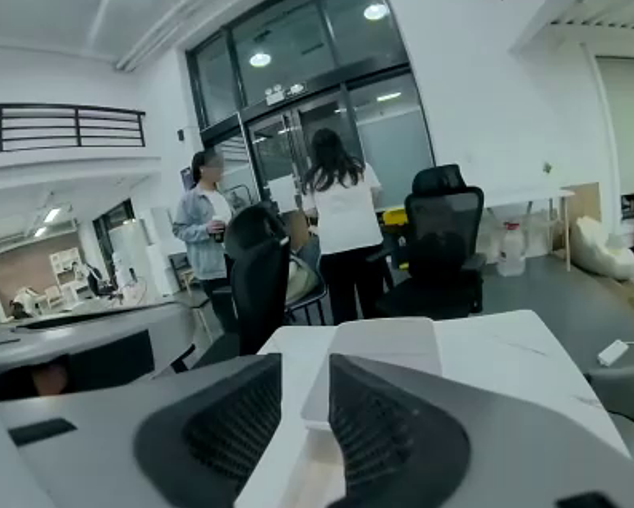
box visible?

Yes

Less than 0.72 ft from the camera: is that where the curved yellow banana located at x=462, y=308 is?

This photo doesn't show any curved yellow banana.

